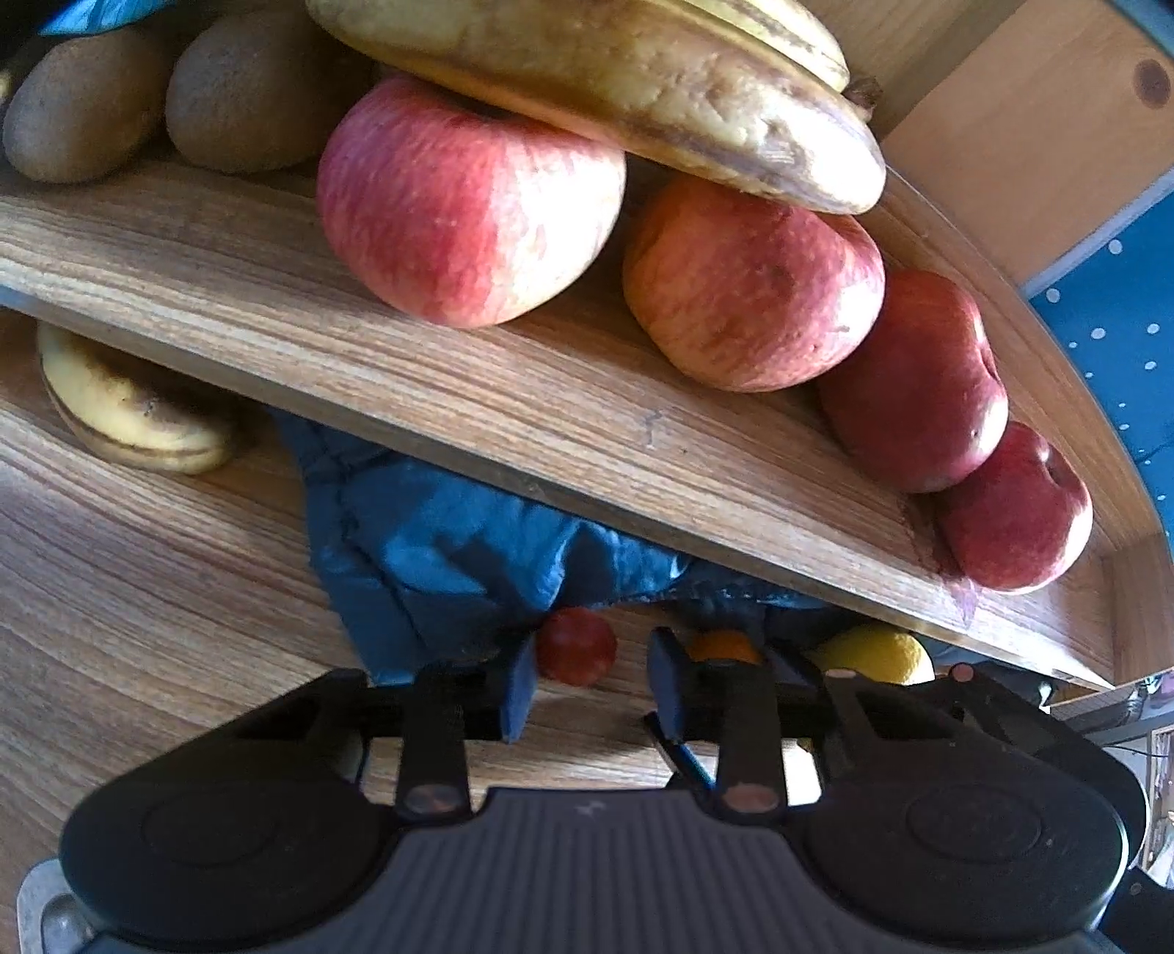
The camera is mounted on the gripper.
> Looking at a see-through print of this image from the printed side, is the lemon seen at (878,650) to the left or right of the tomato seen at (577,643)? Answer in JSON.
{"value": "right"}
> Which way, right or left in the camera view, would the tomato seen at (577,643) need to slide to close the horizontal gap with the lemon? Answer in JSON.
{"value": "right"}
